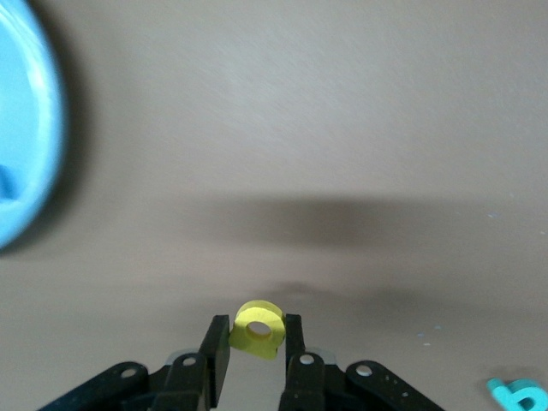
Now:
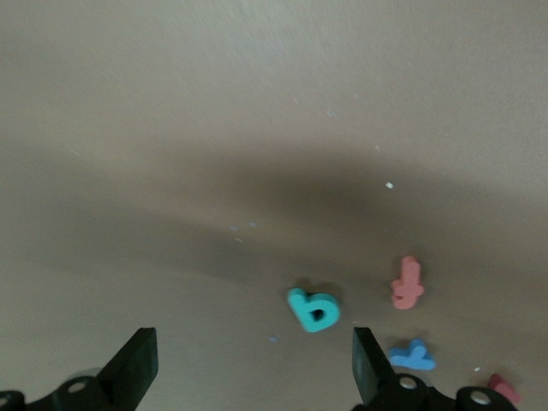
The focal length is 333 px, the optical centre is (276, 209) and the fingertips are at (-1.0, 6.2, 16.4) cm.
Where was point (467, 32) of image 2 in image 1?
out of view
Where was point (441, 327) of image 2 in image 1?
out of view
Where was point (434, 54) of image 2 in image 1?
out of view
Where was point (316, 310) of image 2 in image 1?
[524, 399]
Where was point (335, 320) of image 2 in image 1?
[545, 405]
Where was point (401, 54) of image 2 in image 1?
out of view
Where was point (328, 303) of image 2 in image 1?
[533, 389]
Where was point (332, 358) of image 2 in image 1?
out of view
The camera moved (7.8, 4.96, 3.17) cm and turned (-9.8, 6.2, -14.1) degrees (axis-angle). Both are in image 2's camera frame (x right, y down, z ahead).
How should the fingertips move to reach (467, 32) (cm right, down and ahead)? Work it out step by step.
Match in image 1: out of view, so can't triangulate
Depth by eye ~ 16.5 cm
Right of the camera ~ 9.6 cm
Down from the camera ~ -8.9 cm
Offset = (right, down, depth) - fingertips = (9.6, -8.9, 16.5) - (-1.0, 6.2, 16.4) = (10.6, -15.1, 0.1) cm
Between the fingers? no
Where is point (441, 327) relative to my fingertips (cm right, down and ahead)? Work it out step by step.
Match in image 1: out of view, so can't triangulate
Depth by eye ~ 22.1 cm
Right of the camera ~ 11.1 cm
Down from the camera ~ 7.9 cm
Offset = (right, down, depth) - fingertips = (11.1, 7.9, 22.1) - (-1.0, 6.2, 16.4) = (12.1, 1.7, 5.7) cm
Between the fingers? no
